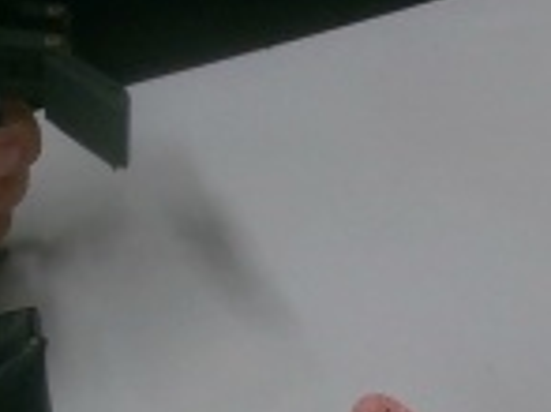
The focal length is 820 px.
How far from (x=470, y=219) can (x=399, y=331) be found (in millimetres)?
68

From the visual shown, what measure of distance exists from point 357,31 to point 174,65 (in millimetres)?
113

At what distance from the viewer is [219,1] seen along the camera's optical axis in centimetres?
51.3

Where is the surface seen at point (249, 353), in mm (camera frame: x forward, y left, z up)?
(283, 9, -52)

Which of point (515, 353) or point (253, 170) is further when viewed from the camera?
point (253, 170)

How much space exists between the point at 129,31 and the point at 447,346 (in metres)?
0.32

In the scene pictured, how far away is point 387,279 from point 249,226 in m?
0.07

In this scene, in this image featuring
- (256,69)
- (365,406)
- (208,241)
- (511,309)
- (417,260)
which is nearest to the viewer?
(365,406)

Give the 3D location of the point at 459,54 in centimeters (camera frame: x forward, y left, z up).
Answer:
(43.9, -9.9, 8.1)

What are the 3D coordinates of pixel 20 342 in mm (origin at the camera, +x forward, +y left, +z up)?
(78, 24, -13)

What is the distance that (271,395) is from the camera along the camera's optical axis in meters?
0.27

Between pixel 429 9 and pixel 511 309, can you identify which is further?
pixel 429 9

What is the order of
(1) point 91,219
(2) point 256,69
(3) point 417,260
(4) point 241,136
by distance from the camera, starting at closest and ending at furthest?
(3) point 417,260, (1) point 91,219, (4) point 241,136, (2) point 256,69

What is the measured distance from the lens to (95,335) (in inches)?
12.04

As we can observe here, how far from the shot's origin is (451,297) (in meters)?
0.29

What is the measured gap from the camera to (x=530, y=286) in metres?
0.28

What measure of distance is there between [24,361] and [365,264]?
0.24 meters

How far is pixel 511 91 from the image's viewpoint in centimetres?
39.9

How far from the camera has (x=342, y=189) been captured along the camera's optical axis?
14.01 inches

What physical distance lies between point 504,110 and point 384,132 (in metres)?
0.06

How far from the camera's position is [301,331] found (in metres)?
0.29

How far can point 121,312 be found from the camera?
12.35 inches

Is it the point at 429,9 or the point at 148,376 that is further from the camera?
the point at 429,9
